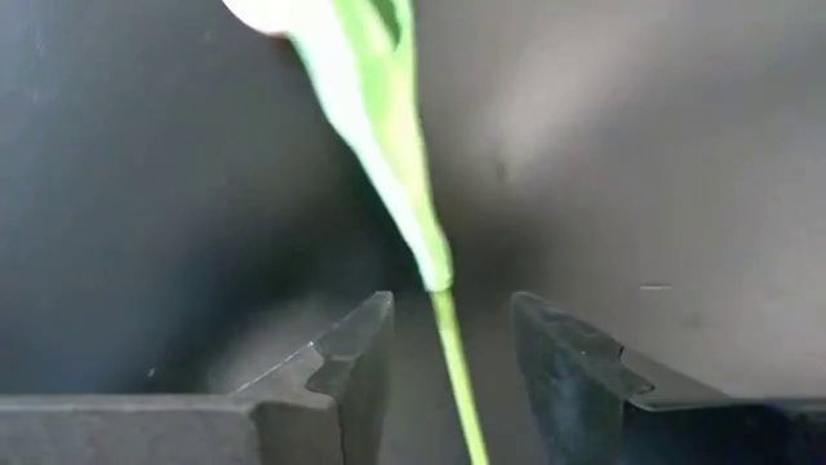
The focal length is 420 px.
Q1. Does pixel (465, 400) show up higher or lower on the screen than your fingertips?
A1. Lower

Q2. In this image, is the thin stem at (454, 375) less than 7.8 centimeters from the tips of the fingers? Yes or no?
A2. Yes

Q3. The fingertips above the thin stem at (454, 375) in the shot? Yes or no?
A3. Yes

